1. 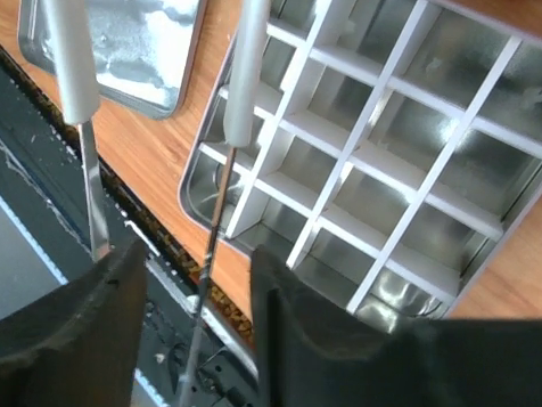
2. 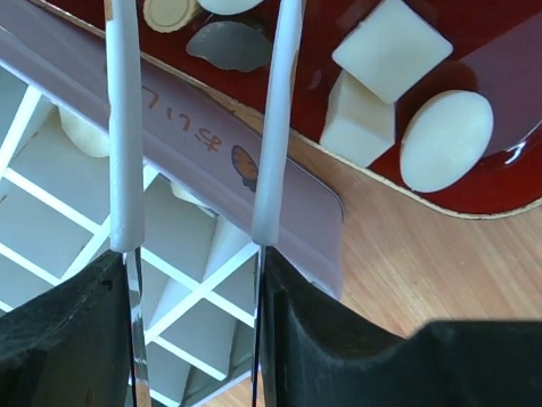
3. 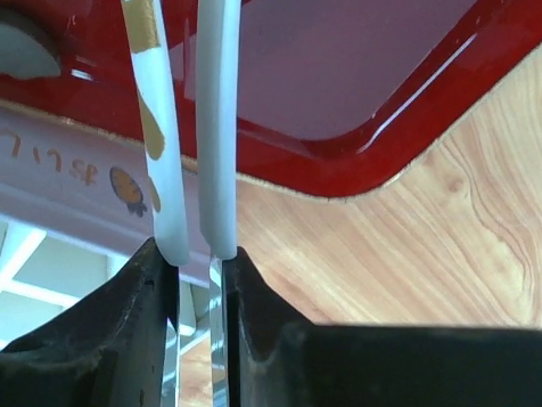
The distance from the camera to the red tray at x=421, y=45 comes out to 190 mm.
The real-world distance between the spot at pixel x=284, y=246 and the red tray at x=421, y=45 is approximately 129 mm.
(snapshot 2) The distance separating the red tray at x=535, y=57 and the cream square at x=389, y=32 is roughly 57 mm.
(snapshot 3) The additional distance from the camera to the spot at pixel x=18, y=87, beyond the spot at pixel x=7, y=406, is 114 mm.
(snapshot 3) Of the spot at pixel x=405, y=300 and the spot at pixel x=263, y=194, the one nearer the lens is the spot at pixel x=263, y=194.
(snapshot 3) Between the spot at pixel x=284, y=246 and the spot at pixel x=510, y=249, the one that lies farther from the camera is the spot at pixel x=510, y=249.
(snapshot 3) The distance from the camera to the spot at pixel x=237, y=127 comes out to 203 mm.
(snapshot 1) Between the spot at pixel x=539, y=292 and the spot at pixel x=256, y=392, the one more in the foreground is the spot at pixel x=539, y=292.
